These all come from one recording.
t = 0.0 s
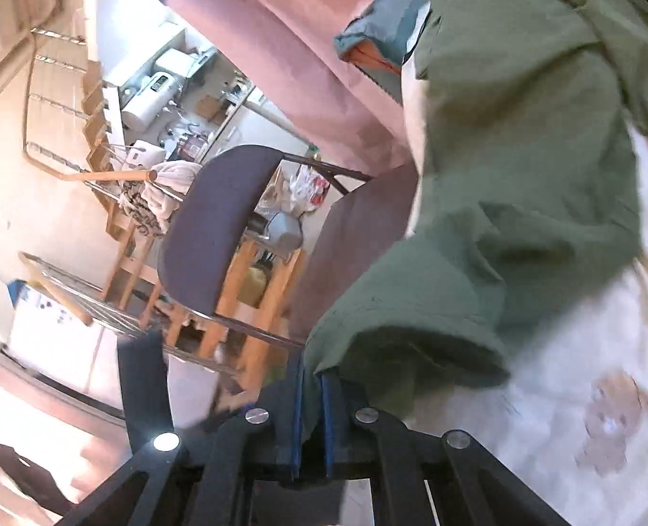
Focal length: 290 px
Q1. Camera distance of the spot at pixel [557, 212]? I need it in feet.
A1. 0.4 ft

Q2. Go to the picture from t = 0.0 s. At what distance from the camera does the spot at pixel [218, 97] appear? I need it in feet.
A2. 8.3 ft

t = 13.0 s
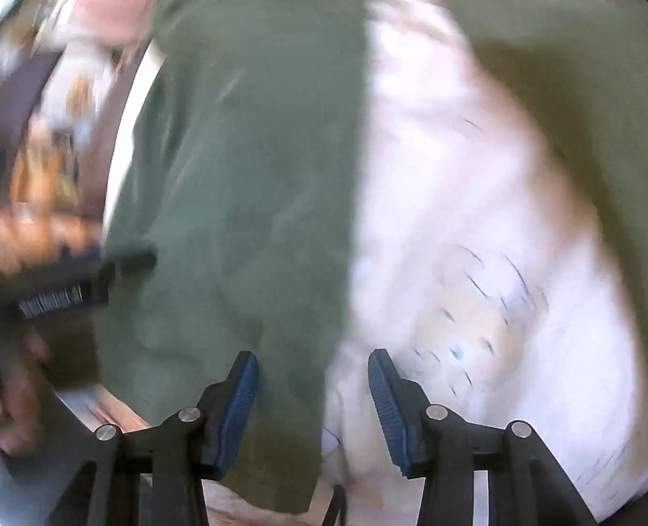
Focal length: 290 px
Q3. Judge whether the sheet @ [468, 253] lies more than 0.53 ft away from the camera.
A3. no

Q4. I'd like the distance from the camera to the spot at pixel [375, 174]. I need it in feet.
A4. 0.4 ft

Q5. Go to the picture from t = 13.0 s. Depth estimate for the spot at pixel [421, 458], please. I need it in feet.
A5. 0.2 ft

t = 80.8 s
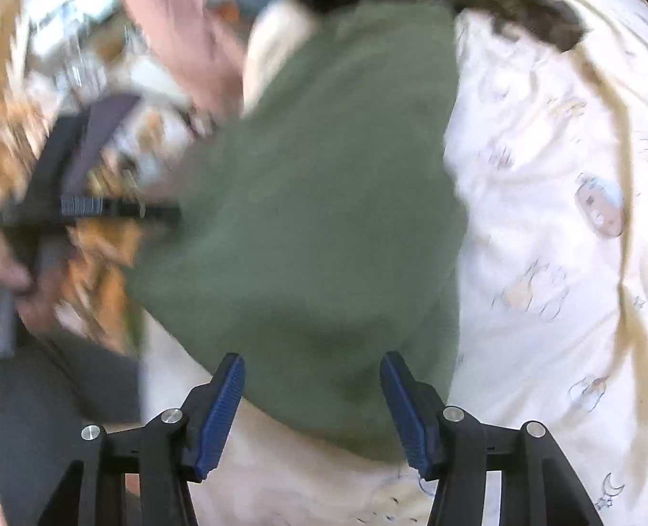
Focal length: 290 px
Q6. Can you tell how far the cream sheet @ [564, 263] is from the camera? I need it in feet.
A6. 0.4 ft

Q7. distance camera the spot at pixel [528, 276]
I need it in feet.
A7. 0.5 ft

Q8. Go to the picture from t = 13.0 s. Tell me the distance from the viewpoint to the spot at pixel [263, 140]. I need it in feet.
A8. 0.4 ft

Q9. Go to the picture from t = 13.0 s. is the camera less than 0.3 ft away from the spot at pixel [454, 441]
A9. yes

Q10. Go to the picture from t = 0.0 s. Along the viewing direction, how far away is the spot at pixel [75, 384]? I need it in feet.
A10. 4.5 ft

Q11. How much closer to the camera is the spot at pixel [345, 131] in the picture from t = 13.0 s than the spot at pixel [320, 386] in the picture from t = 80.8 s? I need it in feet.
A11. 0.1 ft

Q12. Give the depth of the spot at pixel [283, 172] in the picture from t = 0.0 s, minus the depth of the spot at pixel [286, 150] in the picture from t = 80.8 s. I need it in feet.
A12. 6.2 ft

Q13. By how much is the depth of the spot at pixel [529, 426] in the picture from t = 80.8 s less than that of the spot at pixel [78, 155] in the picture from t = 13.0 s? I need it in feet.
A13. 1.4 ft

